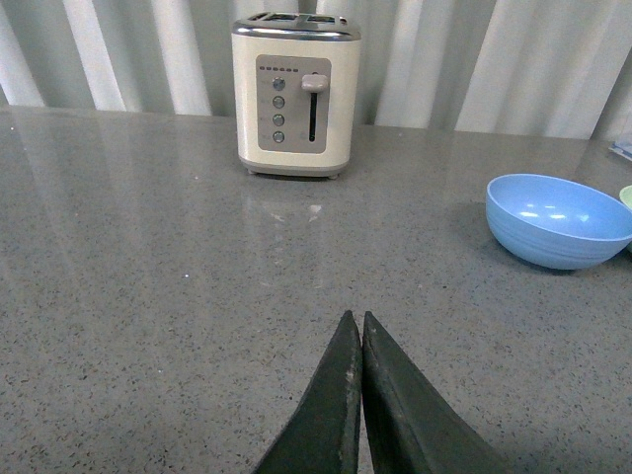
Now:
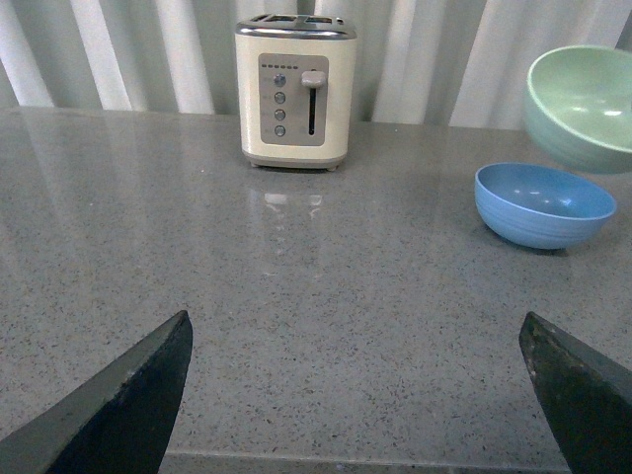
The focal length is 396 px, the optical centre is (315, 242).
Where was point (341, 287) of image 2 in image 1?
[342, 312]
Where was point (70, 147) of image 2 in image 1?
[59, 150]
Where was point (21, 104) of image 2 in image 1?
[10, 103]
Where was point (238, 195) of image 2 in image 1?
[233, 204]
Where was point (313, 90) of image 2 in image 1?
[314, 94]
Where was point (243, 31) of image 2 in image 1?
[240, 30]
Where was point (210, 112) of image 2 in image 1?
[207, 113]
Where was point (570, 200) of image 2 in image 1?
[587, 217]
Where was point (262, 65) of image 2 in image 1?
[260, 68]
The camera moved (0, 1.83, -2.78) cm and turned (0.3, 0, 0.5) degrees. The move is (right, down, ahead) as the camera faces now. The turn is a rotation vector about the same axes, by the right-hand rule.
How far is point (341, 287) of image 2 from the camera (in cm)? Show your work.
Same point in image 1: (342, 312)
Lens distortion: small
With the camera's turn undone = (342, 312) rotated by (-0.3, 0, -0.5) degrees = (343, 314)
Parallax in y = 314 − 287 = 27 px
Pixels from centre = 314 − 242 = 72 px
Depth = (focal length × move down − pixels from centre × move ahead) / parallax = (396 × 1.83 − 72 × (-2.78)) / 27 = (724.68 − (-200.16)) / 27 = 924.84 / 27 = 34.3 cm
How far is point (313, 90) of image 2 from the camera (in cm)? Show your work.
Same point in image 1: (314, 94)
Lens distortion: small
With the camera's turn undone = (314, 94) rotated by (-0.3, 0, -0.5) degrees = (313, 96)
Parallax in y = 96 − 90 = 6 px, too small to triangulate
Estimated depth ≈ 48.2 cm
